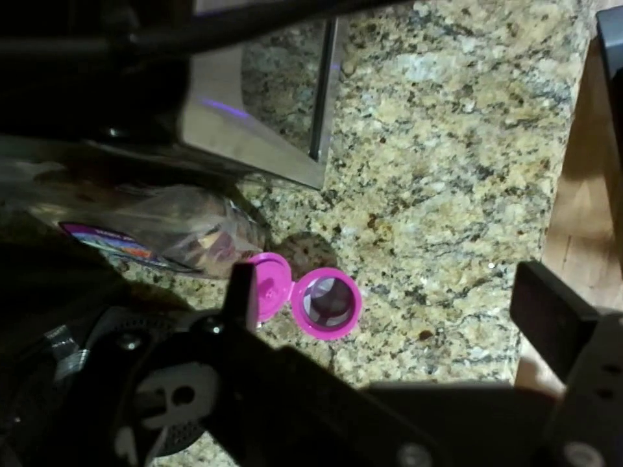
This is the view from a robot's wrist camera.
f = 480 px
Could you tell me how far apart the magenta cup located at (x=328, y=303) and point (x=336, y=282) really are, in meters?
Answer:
0.028
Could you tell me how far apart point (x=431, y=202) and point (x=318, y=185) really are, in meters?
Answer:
0.101
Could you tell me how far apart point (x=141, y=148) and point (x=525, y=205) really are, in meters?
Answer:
0.332
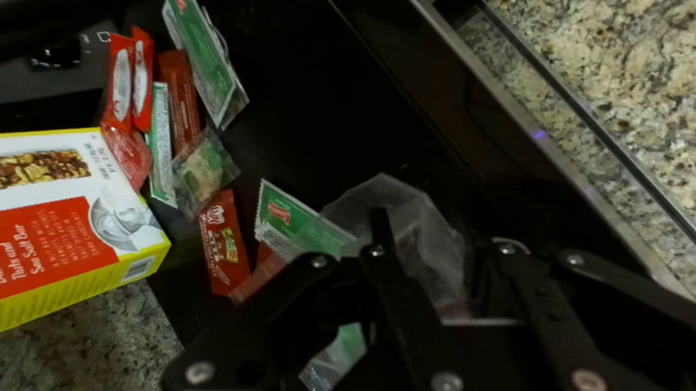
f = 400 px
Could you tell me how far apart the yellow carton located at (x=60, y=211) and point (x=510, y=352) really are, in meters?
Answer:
0.333
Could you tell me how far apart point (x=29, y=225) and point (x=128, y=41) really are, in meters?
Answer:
0.153
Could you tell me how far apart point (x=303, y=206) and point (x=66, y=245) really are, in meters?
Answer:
0.186
